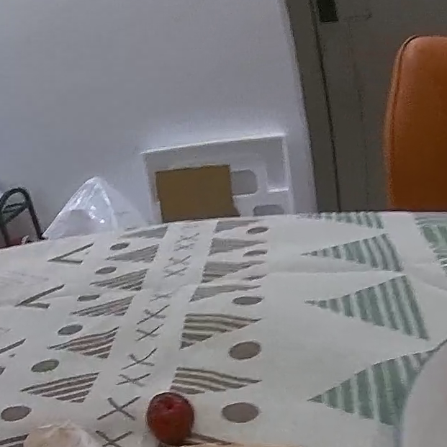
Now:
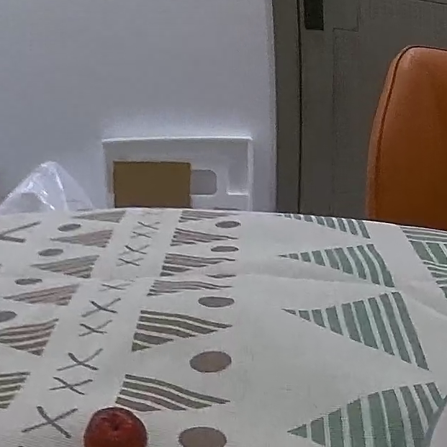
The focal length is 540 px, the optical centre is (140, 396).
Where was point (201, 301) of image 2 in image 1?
[235, 301]
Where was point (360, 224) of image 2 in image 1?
[376, 216]
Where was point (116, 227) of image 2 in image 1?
[160, 242]
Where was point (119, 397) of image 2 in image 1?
[173, 385]
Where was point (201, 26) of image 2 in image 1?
[220, 31]
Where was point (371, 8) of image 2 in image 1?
out of view
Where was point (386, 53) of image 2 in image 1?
[396, 40]
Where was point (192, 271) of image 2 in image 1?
[228, 276]
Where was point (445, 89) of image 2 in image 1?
out of view
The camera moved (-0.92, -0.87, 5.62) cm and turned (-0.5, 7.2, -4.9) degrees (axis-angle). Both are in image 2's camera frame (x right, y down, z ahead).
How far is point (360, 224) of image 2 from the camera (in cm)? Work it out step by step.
Same point in image 1: (376, 216)
Lens distortion: too large to triangulate
Depth ~ 37.9 cm
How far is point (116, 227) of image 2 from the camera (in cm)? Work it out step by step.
Same point in image 1: (160, 242)
Lens distortion: too large to triangulate
Depth ~ 40.5 cm
